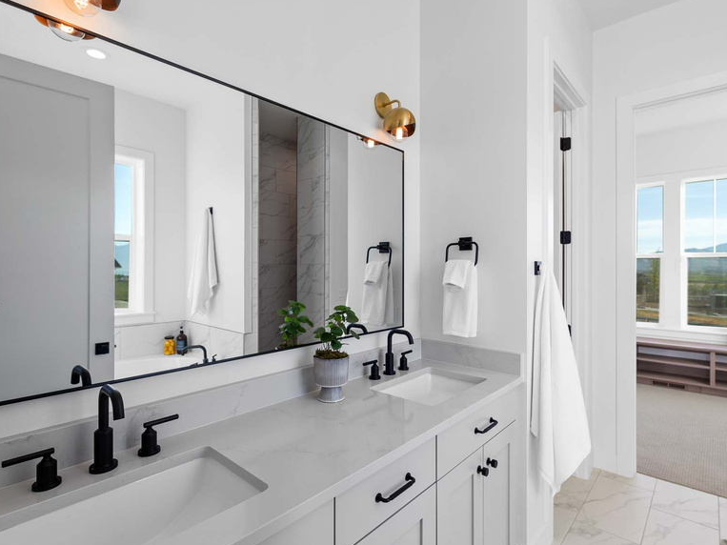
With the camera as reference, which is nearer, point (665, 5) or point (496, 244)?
point (496, 244)

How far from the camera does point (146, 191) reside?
1170 millimetres

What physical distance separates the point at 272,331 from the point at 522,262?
1.07 m

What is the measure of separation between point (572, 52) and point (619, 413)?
2164 mm

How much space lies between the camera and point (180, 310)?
4.08 ft

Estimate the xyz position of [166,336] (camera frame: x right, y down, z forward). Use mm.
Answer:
(-557, 181, 1214)

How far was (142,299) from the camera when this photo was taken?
1167 millimetres

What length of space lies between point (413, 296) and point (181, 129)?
1286mm

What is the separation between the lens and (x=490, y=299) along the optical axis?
6.20ft

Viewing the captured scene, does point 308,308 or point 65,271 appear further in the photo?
point 308,308

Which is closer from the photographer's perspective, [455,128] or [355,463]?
[355,463]

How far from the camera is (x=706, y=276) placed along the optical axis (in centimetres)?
440

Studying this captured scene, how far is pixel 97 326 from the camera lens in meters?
1.08

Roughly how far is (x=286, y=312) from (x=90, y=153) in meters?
0.75

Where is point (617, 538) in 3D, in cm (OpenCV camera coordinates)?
(123, 129, 201)

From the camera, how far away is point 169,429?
1.17 metres

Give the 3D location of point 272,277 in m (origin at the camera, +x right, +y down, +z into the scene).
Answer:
(-0.32, 0.02, 1.49)

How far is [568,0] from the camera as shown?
7.28ft

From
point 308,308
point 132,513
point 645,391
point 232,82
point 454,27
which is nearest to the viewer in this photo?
point 132,513

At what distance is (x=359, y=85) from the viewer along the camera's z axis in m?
1.82

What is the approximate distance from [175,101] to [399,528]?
4.40 feet

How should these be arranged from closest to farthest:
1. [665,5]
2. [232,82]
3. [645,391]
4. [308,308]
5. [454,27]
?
1. [232,82]
2. [308,308]
3. [454,27]
4. [665,5]
5. [645,391]

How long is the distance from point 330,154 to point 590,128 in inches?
76.3
